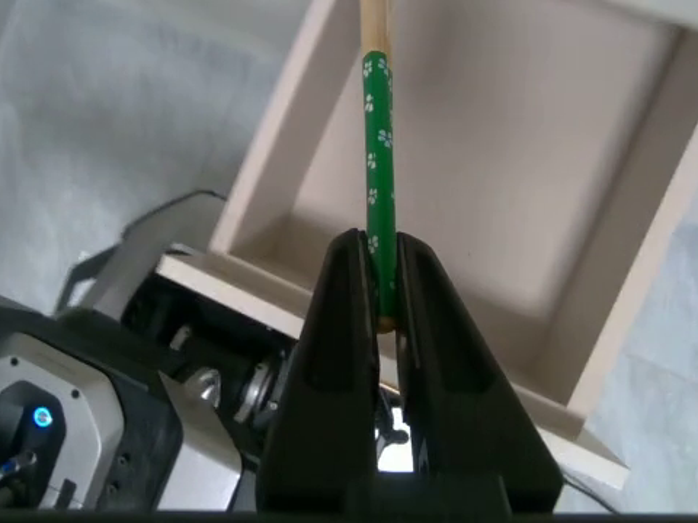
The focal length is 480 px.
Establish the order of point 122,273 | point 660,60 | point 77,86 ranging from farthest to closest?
point 77,86, point 122,273, point 660,60

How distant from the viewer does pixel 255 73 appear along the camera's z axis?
927 millimetres

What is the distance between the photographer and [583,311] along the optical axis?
0.444 metres

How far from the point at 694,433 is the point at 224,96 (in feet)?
3.401

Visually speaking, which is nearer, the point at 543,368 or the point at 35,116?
the point at 543,368

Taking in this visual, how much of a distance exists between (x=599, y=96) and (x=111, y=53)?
93.9cm

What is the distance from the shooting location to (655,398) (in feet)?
2.620

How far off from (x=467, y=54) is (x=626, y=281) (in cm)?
29.5

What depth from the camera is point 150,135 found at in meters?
0.966

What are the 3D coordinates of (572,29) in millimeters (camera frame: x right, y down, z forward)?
(231, -241, 490)

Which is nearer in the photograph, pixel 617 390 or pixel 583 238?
pixel 583 238

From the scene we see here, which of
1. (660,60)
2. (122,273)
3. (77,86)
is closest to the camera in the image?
(660,60)

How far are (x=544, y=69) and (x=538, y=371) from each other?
1.050ft

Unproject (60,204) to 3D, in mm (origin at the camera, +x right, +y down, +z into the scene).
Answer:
(-621, -124, 1007)

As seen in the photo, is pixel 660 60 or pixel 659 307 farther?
pixel 659 307

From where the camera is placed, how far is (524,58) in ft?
1.658

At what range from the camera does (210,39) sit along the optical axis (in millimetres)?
944

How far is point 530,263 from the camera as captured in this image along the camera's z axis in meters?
0.535

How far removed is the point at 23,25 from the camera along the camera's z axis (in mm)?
1008

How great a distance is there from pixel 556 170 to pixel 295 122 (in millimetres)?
285

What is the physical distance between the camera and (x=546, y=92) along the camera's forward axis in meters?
0.507

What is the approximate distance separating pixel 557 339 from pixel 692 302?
18.56 inches

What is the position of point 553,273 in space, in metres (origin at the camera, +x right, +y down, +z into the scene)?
(0.227, 0.014, 0.530)
